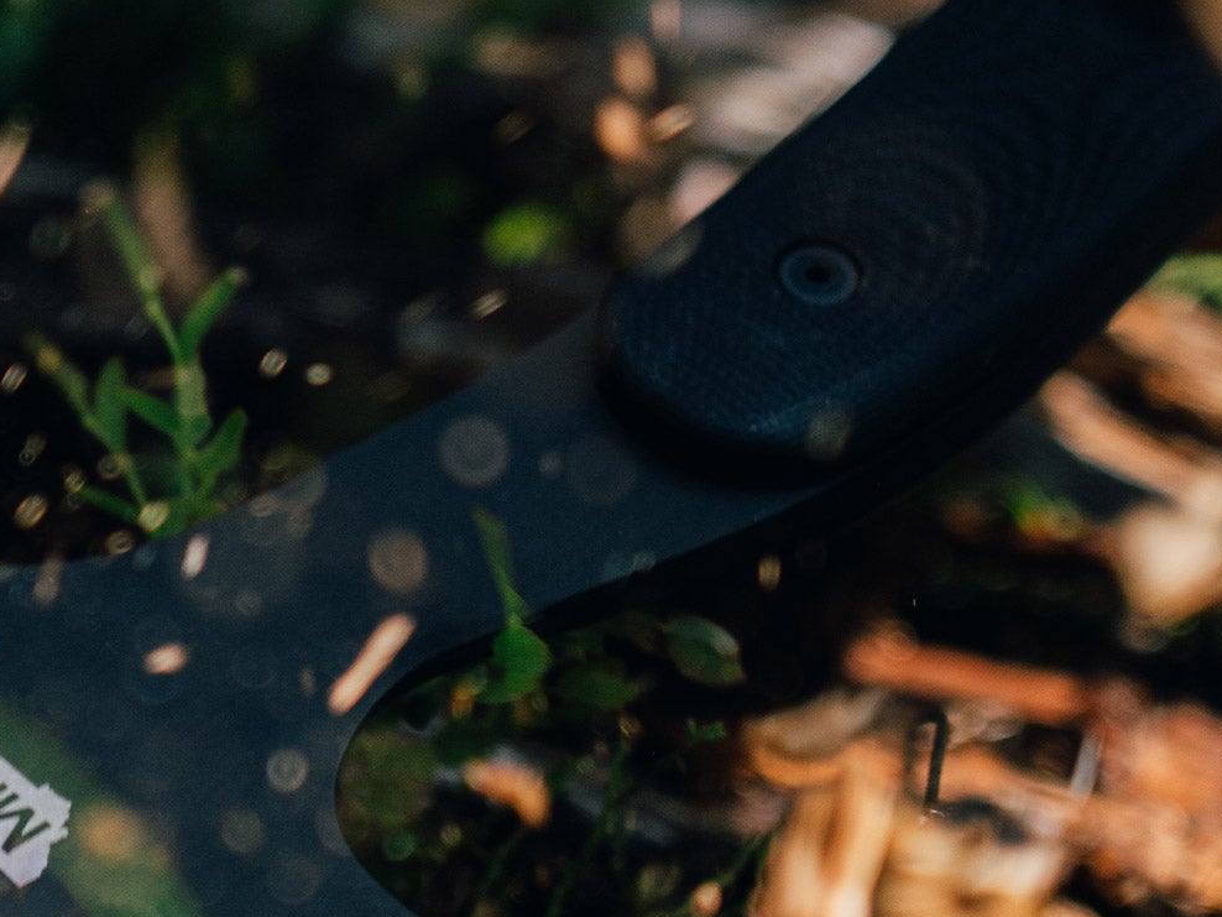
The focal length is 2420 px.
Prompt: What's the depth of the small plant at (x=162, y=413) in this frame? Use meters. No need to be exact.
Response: 0.27 meters

